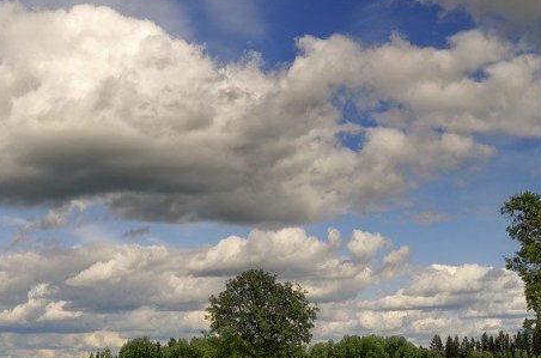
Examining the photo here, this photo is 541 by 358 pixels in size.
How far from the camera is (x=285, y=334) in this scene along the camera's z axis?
73795mm

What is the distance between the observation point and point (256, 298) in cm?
7574

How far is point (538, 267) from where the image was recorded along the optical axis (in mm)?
48790

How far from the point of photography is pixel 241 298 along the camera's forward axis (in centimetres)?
7548

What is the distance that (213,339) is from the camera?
75785mm

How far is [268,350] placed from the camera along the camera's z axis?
243ft
